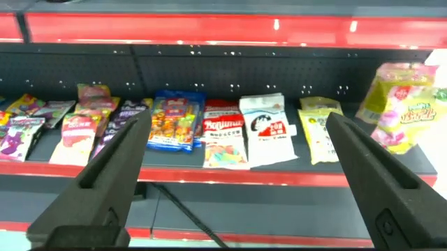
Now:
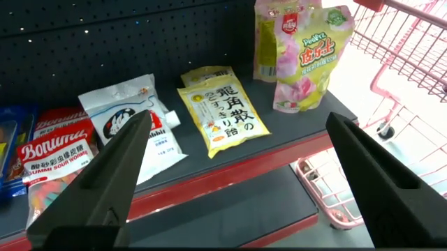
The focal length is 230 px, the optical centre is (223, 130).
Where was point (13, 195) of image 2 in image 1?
[195, 146]
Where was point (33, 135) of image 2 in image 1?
[205, 114]
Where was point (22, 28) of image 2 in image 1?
[224, 53]
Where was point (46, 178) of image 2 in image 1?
[216, 143]
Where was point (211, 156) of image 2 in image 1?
[313, 163]
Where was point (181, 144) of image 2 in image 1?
[294, 148]
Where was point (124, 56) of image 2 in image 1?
[270, 79]
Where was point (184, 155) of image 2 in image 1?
[297, 157]
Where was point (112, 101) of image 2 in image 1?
[257, 107]
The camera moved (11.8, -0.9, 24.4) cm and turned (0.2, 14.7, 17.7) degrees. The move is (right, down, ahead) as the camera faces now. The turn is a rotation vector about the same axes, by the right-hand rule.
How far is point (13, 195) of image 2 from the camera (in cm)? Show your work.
In image 1: (195, 146)
Lens distortion: small
Without the rotation = (195, 146) rotated by (-0.2, -14.7, -17.7) degrees = (140, 166)
Parallax in x = 140 - 13 = 127 px
Pixels from centre = 140 - 223 = -83 px
Depth = (focal length * move right - pixels from centre * move ahead) / parallax = (230 * 11.8 - (-83) * 24.4) / 127 = (2714 - (-2025.2)) / 127 = 4739.2 / 127 = 37.3 cm
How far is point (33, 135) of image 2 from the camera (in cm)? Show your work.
In image 1: (205, 114)
Lens distortion: small
Without the rotation = (205, 114) rotated by (-0.2, -14.7, -17.7) degrees = (140, 130)
Parallax in x = 140 - 33 = 107 px
Pixels from centre = 140 - 223 = -83 px
Depth = (focal length * move right - pixels from centre * move ahead) / parallax = (230 * 11.8 - (-83) * 24.4) / 107 = (2714 - (-2025.2)) / 107 = 4739.2 / 107 = 44.3 cm
